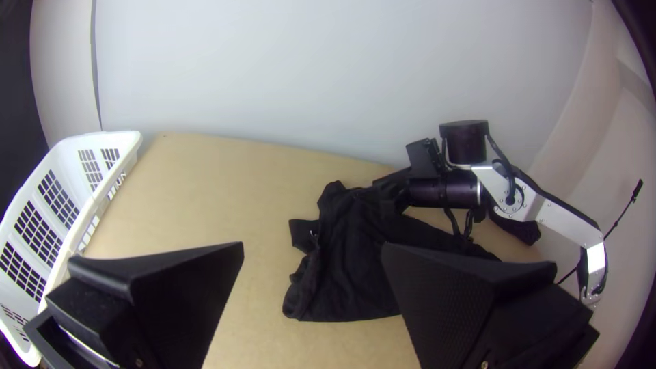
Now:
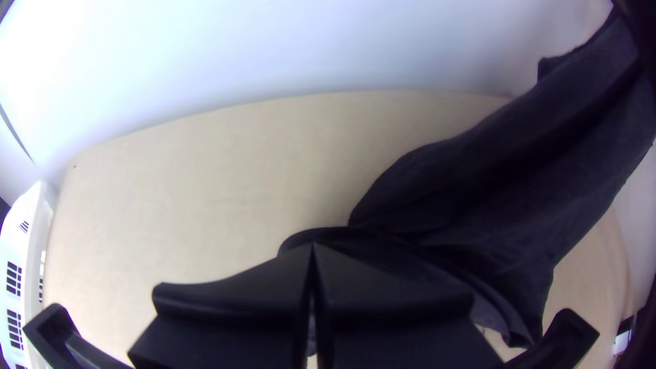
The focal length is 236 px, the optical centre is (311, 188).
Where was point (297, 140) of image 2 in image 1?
[306, 171]
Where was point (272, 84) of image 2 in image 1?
[300, 141]
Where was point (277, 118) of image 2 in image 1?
[299, 159]
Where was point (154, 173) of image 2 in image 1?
[230, 161]
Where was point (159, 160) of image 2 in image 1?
[234, 156]
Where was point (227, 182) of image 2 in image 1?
[269, 177]
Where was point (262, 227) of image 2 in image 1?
[282, 198]
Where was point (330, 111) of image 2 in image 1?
[327, 164]
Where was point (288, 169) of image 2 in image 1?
[299, 181]
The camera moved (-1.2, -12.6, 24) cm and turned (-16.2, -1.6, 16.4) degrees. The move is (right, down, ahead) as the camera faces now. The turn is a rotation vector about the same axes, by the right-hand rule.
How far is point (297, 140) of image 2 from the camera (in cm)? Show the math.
In image 1: (306, 171)
Lens distortion: small
Without the rotation = (306, 171) rotated by (16.2, 1.6, -16.4) degrees = (298, 103)
Disparity in y = 103 - 140 = -37 px
Pixels from centre = 103 - 188 = -85 px
Depth = (focal length * move down - pixels from centre * move ahead) / disparity = (236 * (-12.6) - (-85) * 24) / (-37) = (-2973.6 - (-2040)) / (-37) = -933.6 / (-37) = 25.2 cm
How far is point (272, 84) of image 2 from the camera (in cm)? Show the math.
In image 1: (300, 141)
Lens distortion: too large to triangulate
Depth by eye ≈ 38.4 cm
